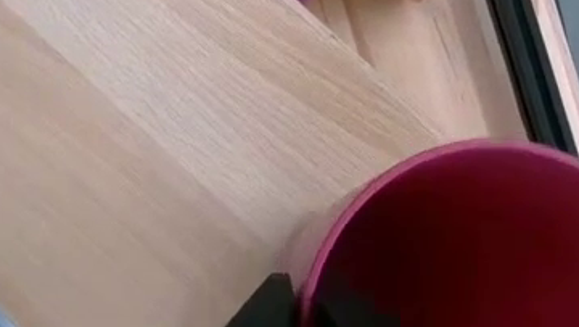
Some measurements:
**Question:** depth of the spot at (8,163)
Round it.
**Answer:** 23 cm

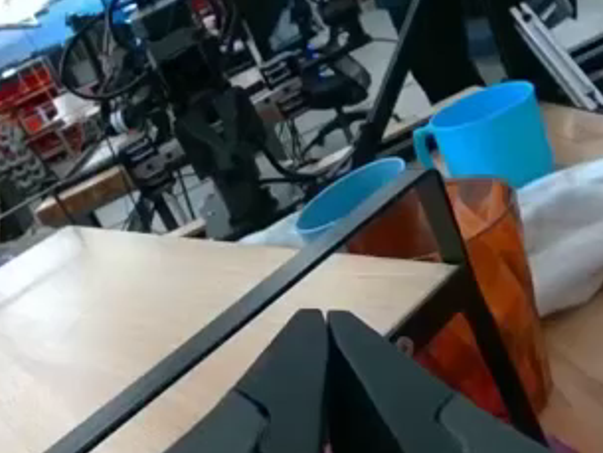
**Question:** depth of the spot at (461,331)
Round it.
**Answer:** 21 cm

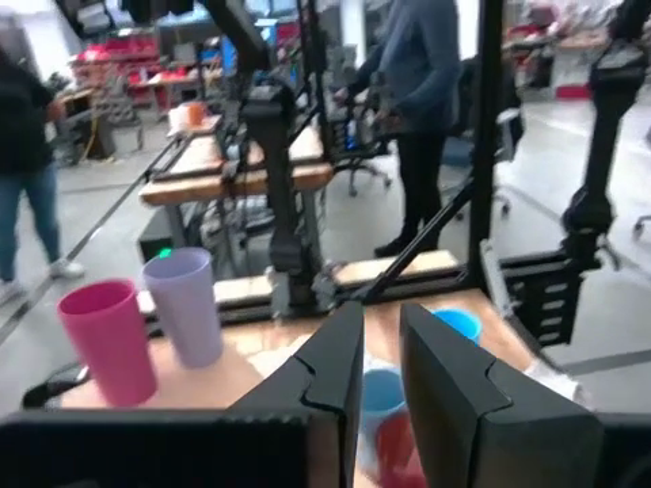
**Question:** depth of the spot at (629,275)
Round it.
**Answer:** 239 cm

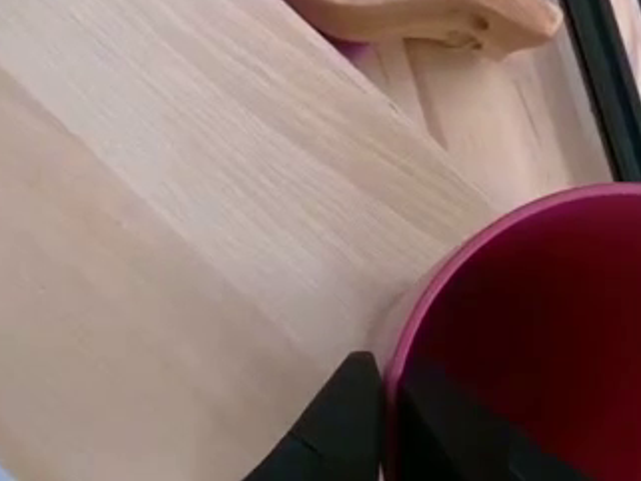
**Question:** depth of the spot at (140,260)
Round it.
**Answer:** 24 cm

